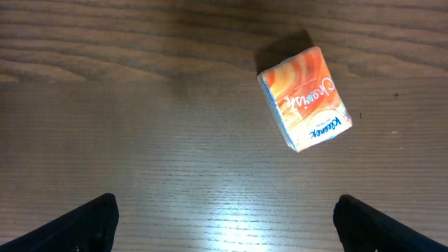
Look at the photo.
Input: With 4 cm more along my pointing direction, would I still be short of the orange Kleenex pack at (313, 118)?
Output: Yes
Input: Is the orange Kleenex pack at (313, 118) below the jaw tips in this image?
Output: No.
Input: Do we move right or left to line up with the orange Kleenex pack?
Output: Confirmed: right.
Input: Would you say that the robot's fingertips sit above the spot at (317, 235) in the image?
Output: Yes.
